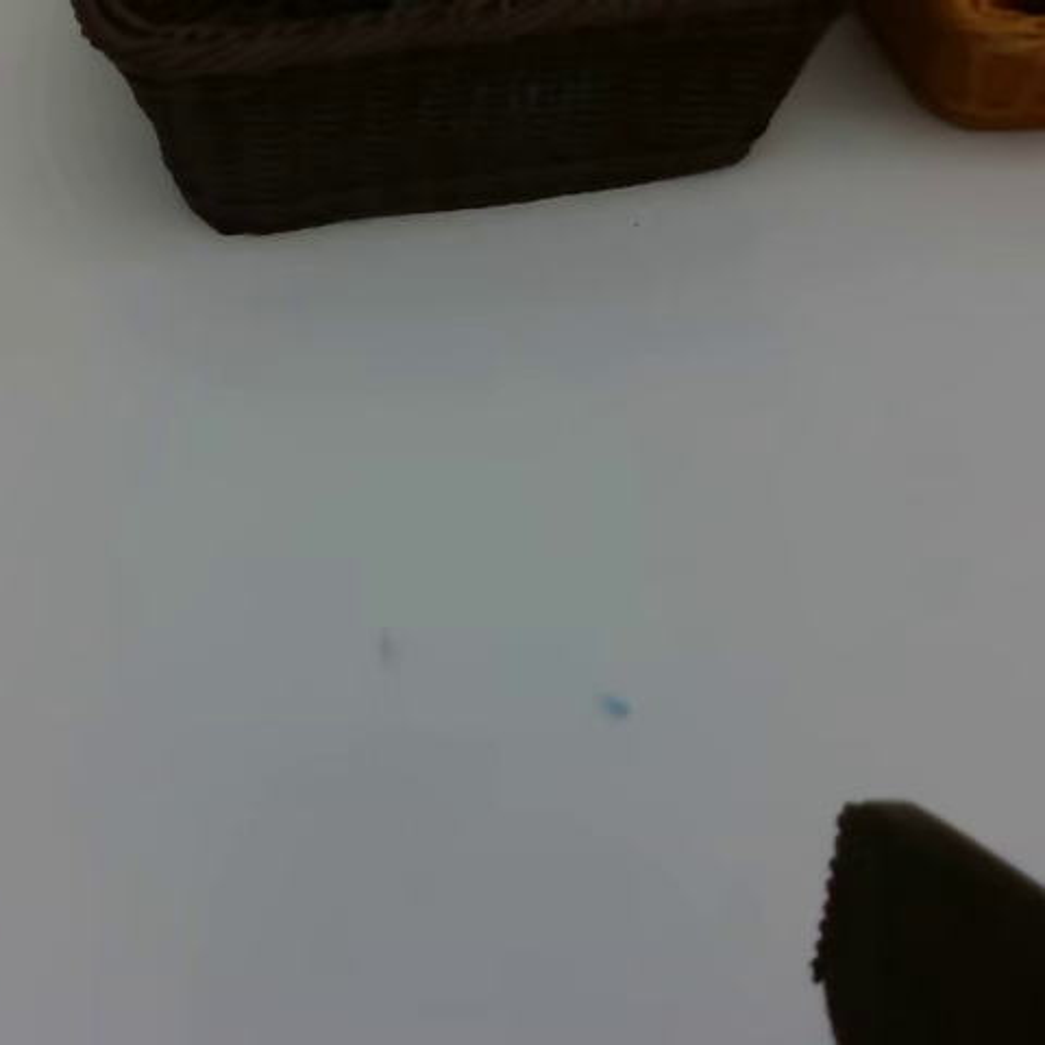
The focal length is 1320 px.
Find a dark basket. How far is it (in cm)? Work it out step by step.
Location: (458, 120)
Edge pixels: (149, 117), (771, 117)
Apparent size = 771 - 149 = 622 px
Real size ≈ 25.4 cm
Depth = focal length * real size / apparent size = 1320 * 25.4 / 622 = 53.9 cm
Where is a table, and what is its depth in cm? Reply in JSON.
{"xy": [608, 708], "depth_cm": 40.8}
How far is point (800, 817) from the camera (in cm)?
38.6
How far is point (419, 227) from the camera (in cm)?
55.7
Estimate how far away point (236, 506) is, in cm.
45.9
